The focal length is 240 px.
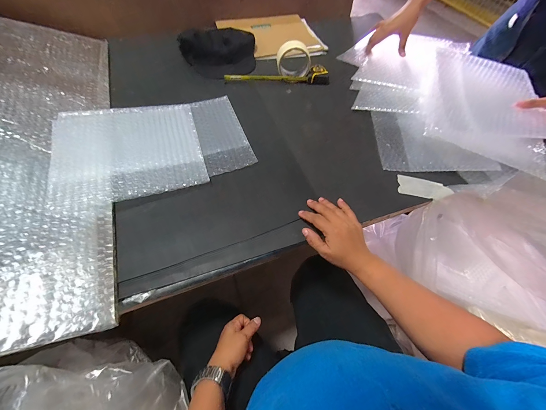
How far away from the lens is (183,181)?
1.496 ft

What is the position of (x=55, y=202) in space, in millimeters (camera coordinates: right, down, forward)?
(-352, -3, 395)

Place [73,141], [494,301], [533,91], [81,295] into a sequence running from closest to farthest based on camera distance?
[81,295] < [73,141] < [533,91] < [494,301]

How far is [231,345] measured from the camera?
17.04 inches

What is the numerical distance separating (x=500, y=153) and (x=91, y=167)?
763mm

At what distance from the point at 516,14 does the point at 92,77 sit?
1.048m

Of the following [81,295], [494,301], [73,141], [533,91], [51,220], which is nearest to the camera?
[81,295]

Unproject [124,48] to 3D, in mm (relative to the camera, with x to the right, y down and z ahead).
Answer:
(-432, -454, 710)

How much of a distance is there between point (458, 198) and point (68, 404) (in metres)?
0.722

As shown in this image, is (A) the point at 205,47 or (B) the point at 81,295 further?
(A) the point at 205,47

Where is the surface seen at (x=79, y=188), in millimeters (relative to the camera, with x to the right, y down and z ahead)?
(-328, -28, 414)

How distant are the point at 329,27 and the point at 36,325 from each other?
108.1cm

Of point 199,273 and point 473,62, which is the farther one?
point 473,62

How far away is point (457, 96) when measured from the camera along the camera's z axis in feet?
1.637

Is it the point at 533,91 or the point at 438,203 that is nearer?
the point at 438,203

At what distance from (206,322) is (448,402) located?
488 millimetres

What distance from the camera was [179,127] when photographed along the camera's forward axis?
1.713 feet

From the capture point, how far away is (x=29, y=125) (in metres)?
0.465

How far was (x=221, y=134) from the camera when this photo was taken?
53.8cm

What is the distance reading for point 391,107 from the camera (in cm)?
58.7

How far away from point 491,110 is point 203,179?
595mm

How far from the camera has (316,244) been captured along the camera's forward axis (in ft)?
1.334

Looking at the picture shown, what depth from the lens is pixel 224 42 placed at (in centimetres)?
65.0
